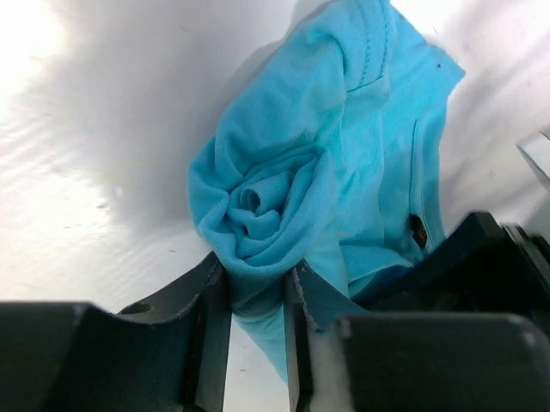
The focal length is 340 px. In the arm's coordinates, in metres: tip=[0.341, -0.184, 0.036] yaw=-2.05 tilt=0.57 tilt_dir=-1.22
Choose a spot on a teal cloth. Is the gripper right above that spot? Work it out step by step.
Teal cloth: at (315, 167)
Going straight down, the gripper lands at: (260, 248)
Error right in the picture ~ 0.026 m
Error up in the picture ~ 0.034 m
Picture right, in the arm's axes = (cos(yaw), sin(yaw)) = (cos(-2.05), sin(-2.05)) = (-0.461, -0.887)
Picture up, in the arm's axes = (-sin(yaw), cos(yaw)) = (0.887, -0.461)
Move = error right * picture right + error up * picture up = 0.026 * (-0.461, -0.887) + 0.034 * (0.887, -0.461) = (0.018, -0.039) m
New position = tip + move = (0.341, -0.184) + (0.018, -0.039) = (0.359, -0.223) m
Length of the move = sqrt(0.018**2 + (-0.039)**2) = 0.043 m
Lined up (within 0.02 m)? 0.043 >= 0.02, so no
